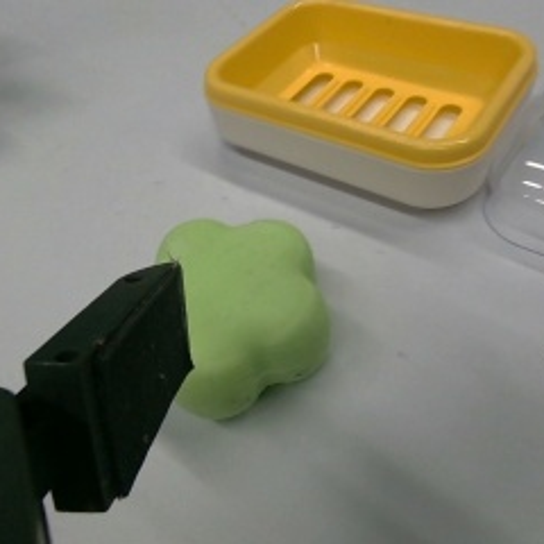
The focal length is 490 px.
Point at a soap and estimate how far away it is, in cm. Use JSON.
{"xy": [248, 311], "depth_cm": 13.9}
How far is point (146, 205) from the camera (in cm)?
22.1
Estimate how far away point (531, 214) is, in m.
0.194
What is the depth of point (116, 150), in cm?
24.9
